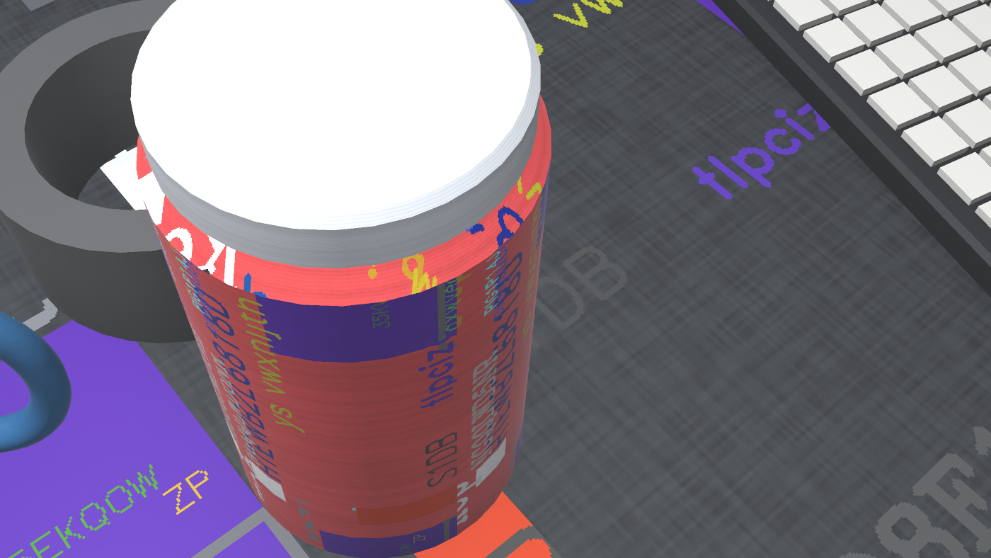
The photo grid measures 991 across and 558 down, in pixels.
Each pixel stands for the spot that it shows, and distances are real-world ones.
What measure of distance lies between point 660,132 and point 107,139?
19.7 centimetres

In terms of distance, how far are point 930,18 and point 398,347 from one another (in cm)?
29.8

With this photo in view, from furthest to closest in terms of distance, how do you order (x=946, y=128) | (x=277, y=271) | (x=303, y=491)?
(x=946, y=128)
(x=303, y=491)
(x=277, y=271)

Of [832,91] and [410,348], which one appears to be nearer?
[410,348]

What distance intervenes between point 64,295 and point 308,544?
0.109 meters

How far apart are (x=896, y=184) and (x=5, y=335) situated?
0.288m

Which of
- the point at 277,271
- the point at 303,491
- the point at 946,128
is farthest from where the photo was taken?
the point at 946,128

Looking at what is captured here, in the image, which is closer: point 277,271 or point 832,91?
point 277,271

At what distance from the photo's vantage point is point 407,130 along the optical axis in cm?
19.2

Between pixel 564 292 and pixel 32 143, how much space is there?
17.3cm

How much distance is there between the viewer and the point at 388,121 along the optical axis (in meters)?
0.193

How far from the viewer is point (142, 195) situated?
0.679 feet

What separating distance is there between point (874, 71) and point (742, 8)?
5.8cm

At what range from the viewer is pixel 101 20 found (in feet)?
1.162

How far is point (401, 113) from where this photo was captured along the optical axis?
194 mm

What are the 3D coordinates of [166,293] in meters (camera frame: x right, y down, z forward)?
(-0.097, 0.004, 0.319)

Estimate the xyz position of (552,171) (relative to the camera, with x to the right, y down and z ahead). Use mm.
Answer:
(20, -38, 386)

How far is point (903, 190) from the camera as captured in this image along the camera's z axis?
376 mm

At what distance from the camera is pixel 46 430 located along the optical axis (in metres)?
0.286

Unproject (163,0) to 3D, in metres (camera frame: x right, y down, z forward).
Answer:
(-0.111, -0.093, 0.361)

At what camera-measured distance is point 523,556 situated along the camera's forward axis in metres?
0.304

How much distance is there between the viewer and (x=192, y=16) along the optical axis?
20.7cm

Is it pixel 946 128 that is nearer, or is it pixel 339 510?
pixel 339 510
